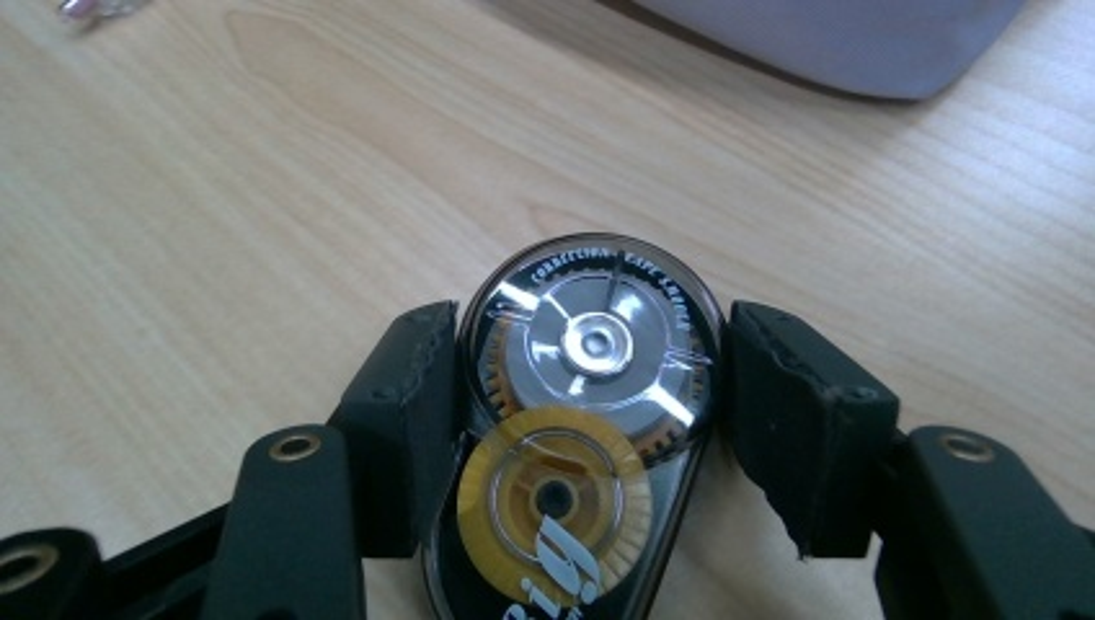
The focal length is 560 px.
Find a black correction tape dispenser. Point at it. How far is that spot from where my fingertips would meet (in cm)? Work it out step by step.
Where the fingertips would meet: pixel (589, 352), depth ≈ 11.2 cm
Black correction tape dispenser: pixel (590, 326), depth ≈ 9.0 cm
Ahead = object depth - fingertip depth = 9.0 - 11.2 = -2.2 cm
Right of the fingertips ≈ -0.2 cm
Down from the fingertips ≈ -0.6 cm
Total distance = sqrt(ahead^2 + right^2 + down^2) = sqrt((-2.2)^2 + (-0.2)^2 + (-0.6)^2) = 2.3 cm
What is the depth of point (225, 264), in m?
0.131
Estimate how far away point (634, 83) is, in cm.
15.4
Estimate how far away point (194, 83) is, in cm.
16.2
